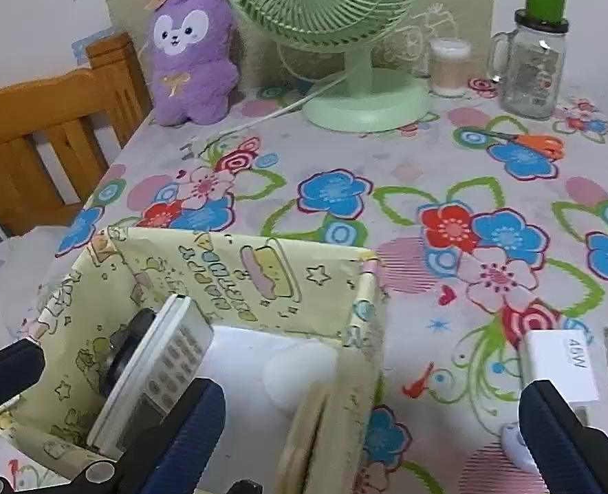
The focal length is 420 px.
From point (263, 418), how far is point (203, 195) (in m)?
0.268

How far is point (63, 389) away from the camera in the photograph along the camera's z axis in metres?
0.231

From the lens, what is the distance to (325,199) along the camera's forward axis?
416mm

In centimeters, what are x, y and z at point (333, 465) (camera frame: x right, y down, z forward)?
(1.0, 8.6, 15.2)

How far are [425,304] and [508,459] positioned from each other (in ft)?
0.433

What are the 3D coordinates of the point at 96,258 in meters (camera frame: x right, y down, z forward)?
(-0.144, 0.006, 0.268)

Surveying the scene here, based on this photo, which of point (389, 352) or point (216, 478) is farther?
point (389, 352)

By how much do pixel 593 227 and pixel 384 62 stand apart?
0.406m

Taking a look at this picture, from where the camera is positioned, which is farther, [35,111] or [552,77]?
[35,111]

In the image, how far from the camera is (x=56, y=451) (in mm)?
162

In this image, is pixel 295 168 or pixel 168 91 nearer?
pixel 295 168

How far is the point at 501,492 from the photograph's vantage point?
7.86 inches

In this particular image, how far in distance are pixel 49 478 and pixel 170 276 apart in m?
0.188

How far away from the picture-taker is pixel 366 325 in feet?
0.642

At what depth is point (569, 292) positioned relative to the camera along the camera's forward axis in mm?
290

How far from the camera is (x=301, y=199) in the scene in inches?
16.42

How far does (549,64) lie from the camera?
1.400 ft

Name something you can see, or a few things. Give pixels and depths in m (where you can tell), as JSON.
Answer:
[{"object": "lidded glass jar", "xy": [536, 69]}, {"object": "purple plush", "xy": [192, 48], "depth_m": 0.516}, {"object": "wooden chair", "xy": [10, 144]}, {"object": "yellow cartoon-print box", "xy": [237, 275], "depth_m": 0.262}]
